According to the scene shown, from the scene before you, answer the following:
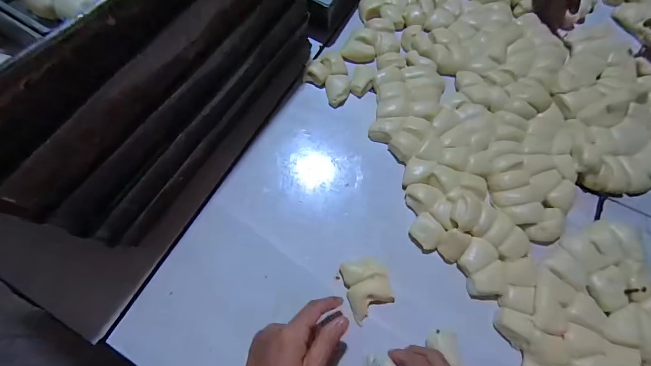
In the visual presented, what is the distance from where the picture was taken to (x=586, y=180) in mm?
421

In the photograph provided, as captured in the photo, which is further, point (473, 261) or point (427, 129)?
point (427, 129)

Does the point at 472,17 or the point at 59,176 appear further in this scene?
the point at 472,17

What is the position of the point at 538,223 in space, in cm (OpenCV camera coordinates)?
(29.4, 5.6, 40.6)

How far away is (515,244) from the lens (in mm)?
391

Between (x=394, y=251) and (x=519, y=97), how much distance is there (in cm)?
31.0

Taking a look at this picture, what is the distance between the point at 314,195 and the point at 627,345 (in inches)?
16.41

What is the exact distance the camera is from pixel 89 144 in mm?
271

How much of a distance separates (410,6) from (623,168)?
1.402ft

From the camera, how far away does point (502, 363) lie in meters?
0.355

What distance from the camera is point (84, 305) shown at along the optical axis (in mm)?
417

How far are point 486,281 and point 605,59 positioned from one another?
0.434 m

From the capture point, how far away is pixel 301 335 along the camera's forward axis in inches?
11.34

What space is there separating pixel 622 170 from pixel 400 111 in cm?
32.7

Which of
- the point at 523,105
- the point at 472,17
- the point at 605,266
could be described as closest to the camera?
the point at 605,266

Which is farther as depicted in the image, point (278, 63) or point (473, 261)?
point (278, 63)

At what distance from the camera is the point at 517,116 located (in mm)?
453

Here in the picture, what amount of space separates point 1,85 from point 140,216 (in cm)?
19.4

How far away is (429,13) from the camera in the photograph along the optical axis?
0.535 meters

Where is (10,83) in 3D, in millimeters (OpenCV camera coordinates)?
(-223, -71, 207)

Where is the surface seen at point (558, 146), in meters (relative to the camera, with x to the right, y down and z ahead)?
(0.346, -0.055, 0.437)

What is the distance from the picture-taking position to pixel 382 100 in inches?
18.86

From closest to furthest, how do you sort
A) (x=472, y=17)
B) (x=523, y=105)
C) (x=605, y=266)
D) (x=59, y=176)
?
1. (x=59, y=176)
2. (x=605, y=266)
3. (x=523, y=105)
4. (x=472, y=17)
